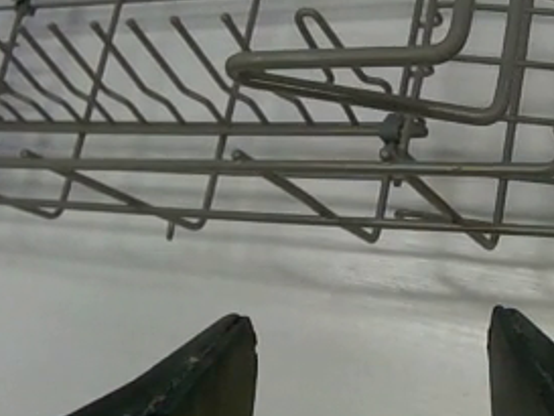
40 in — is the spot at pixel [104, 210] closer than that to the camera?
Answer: Yes.
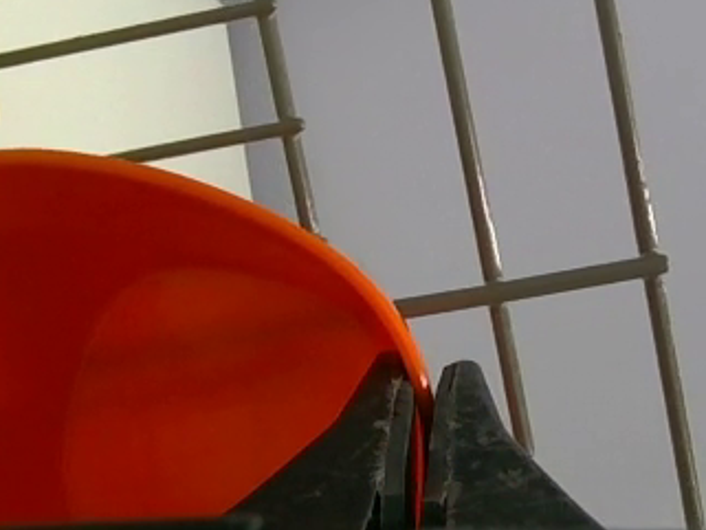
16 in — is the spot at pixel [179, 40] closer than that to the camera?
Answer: No.
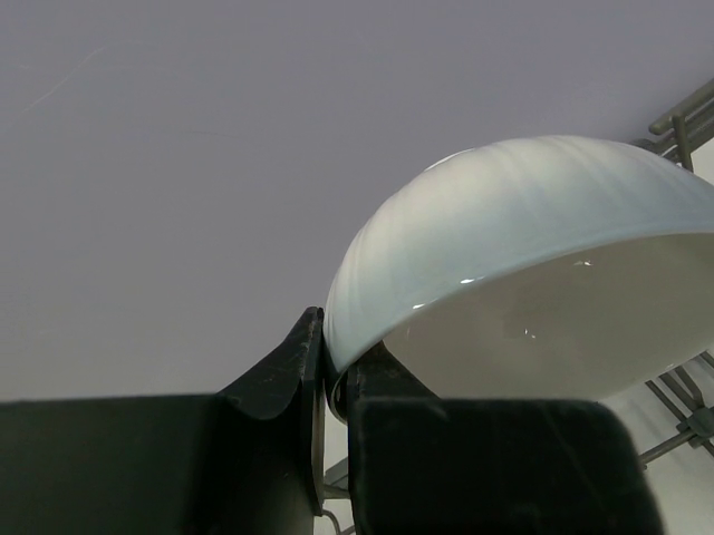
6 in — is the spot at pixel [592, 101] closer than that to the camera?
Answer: No.
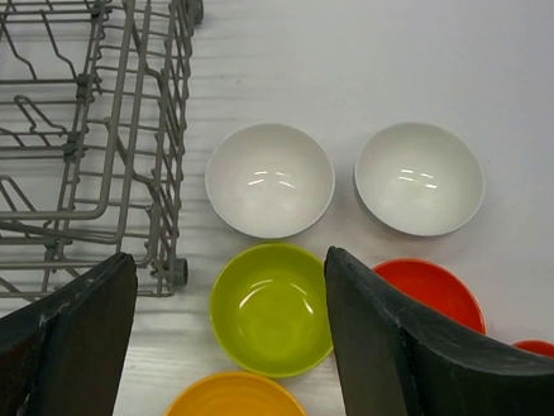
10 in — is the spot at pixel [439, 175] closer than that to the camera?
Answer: No.
